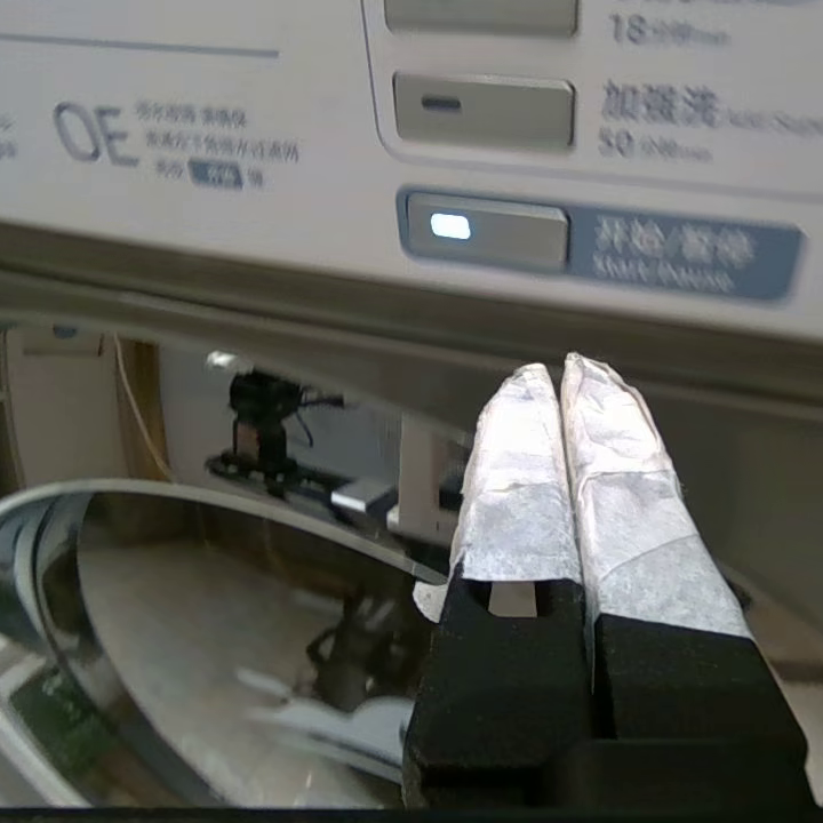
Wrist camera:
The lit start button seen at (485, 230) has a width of 1.2 centimetres.
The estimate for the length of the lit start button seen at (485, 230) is 3.0 centimetres.
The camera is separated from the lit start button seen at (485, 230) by 13.2 centimetres.
